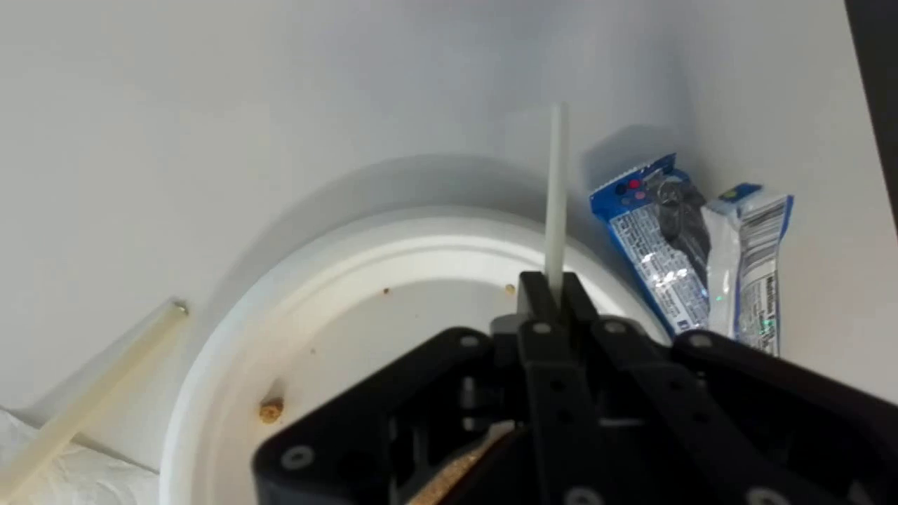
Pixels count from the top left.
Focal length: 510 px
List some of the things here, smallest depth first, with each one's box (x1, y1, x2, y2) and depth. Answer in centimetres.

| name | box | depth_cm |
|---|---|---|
| brown food crumb | [259, 398, 284, 424] | 21.0 |
| white plate | [160, 208, 666, 505] | 21.4 |
| blue snack wrapper | [590, 154, 792, 356] | 21.7 |

